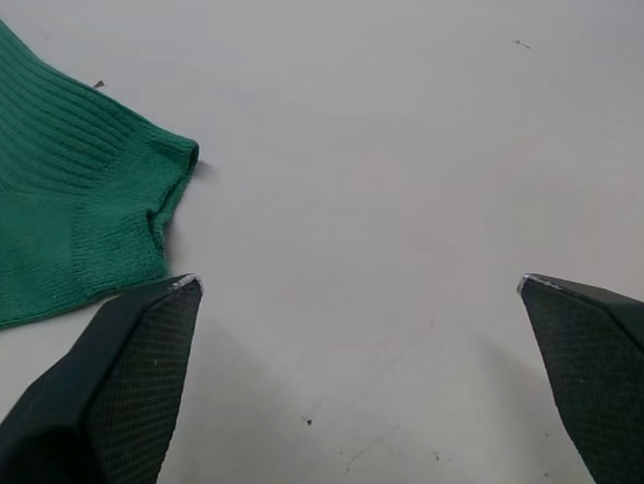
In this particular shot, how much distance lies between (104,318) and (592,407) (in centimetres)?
8.1

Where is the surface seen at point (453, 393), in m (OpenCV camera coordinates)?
(0.034, 0.039, 0.115)

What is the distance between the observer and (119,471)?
6.2 centimetres

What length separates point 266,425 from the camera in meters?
0.106

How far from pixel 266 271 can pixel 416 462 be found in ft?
0.201

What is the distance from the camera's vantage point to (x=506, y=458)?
0.107 metres

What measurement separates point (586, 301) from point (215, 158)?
4.37 inches

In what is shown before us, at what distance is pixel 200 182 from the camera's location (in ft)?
0.457

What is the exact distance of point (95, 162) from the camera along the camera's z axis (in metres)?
0.135

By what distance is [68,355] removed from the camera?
6.5cm

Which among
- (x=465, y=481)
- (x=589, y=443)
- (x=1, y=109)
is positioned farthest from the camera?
(x=1, y=109)

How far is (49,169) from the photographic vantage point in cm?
13.2

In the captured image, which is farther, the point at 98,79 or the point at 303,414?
the point at 98,79

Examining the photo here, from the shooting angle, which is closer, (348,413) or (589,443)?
(589,443)

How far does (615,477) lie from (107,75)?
179mm

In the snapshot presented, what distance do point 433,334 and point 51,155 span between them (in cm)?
12.1

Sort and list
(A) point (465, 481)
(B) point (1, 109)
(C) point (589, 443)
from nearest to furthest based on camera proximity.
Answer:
(C) point (589, 443), (A) point (465, 481), (B) point (1, 109)

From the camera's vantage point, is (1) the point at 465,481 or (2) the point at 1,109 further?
(2) the point at 1,109

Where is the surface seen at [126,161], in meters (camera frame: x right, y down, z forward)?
(-0.059, -0.024, 0.137)

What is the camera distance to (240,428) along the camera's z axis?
0.104 meters

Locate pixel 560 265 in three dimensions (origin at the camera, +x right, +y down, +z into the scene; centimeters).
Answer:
(7.2, 0.7, 13.5)

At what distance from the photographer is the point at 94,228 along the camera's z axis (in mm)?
123

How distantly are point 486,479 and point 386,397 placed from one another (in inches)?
1.14
